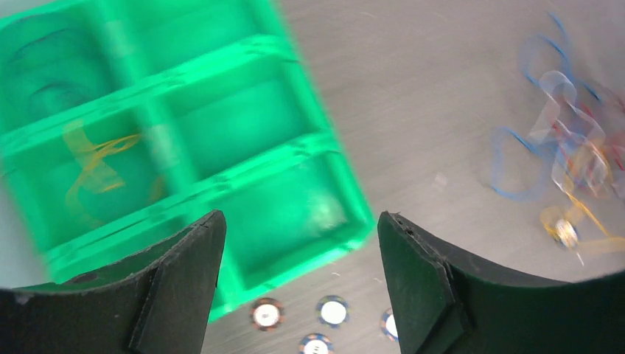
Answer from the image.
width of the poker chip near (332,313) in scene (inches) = 1.6
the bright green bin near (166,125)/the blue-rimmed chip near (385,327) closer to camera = bright green bin
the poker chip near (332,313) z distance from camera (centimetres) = 40.8
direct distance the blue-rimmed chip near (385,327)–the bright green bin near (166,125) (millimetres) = 362
